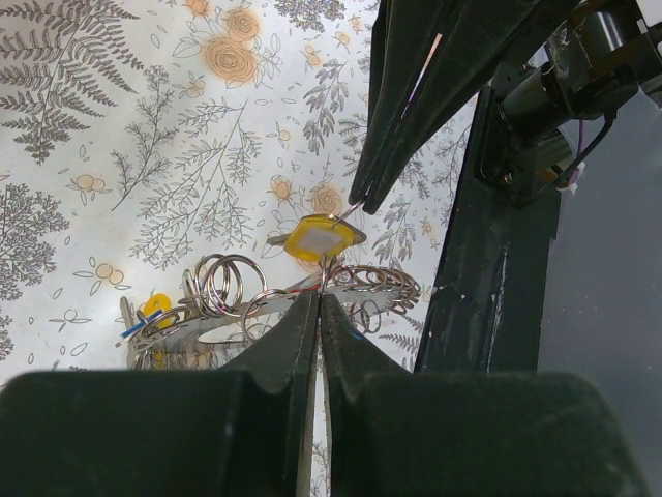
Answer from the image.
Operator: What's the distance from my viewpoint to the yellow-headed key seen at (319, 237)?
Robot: about 6.2 in
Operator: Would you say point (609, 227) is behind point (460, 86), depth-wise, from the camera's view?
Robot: yes
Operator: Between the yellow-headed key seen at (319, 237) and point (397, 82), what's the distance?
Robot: about 2.5 in
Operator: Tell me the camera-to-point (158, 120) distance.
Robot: about 11.5 in
